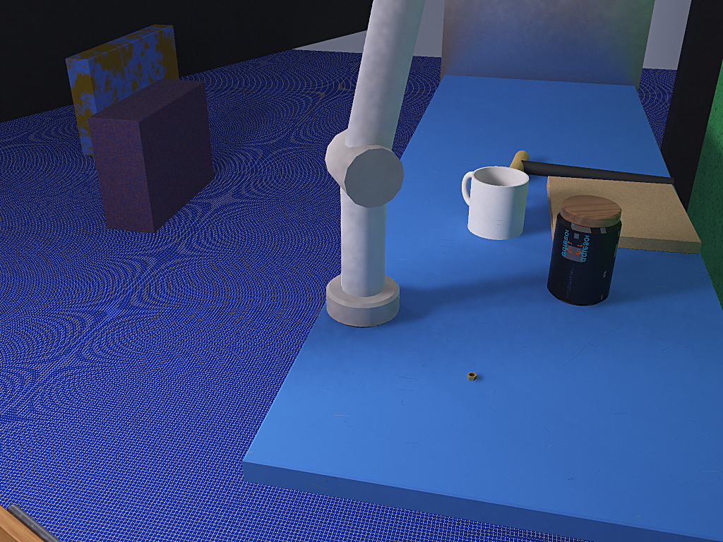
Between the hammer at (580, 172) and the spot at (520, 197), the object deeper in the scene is the hammer at (580, 172).
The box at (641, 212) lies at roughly 1.184 m from the camera.
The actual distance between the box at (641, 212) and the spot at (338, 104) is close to 3.421 m.
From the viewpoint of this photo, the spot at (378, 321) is 0.917 m away.
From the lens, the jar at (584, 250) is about 0.925 m away.
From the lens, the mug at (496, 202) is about 1.113 m away.
